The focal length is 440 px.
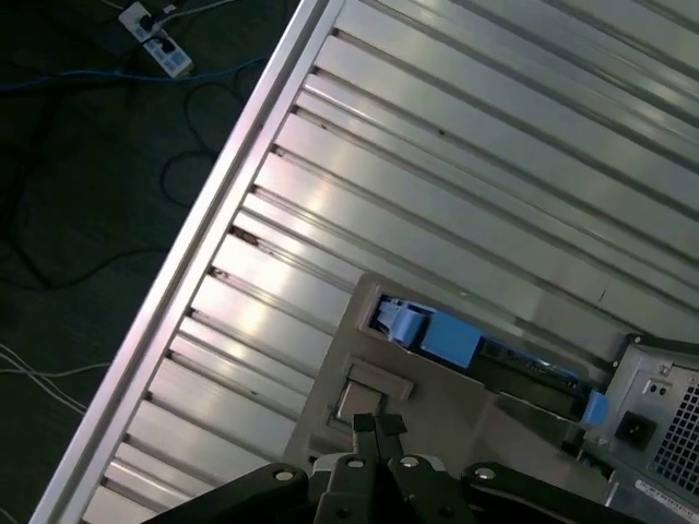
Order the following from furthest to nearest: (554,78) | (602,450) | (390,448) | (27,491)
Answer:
(27,491)
(554,78)
(602,450)
(390,448)

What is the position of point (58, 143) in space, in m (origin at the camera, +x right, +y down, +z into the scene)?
(-0.799, -0.342, 1.187)

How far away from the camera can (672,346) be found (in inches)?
12.91

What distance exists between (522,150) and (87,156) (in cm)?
120.6

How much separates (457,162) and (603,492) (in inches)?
10.60

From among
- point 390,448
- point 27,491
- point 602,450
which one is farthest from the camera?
point 27,491

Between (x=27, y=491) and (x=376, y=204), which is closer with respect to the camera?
(x=376, y=204)

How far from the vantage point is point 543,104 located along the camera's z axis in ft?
1.282

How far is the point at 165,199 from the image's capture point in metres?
1.197

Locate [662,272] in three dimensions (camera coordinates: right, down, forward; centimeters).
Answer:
(28.6, 0.5, 38.9)

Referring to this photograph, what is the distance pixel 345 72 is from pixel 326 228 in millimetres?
142

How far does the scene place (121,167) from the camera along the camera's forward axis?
1.195 m

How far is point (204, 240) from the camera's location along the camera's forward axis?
0.376m

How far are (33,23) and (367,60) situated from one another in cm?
129.1

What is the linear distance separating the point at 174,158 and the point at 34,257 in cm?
46.5

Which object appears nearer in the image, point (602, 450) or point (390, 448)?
point (390, 448)

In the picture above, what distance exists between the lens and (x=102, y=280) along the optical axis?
1.180 meters

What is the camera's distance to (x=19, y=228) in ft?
3.851

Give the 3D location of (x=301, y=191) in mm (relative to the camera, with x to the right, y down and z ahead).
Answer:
(-40, -66, 381)

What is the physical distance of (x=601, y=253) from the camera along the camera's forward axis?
1.265ft

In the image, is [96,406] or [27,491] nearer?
[96,406]

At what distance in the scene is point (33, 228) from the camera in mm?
1176

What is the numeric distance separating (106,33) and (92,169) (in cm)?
38.3
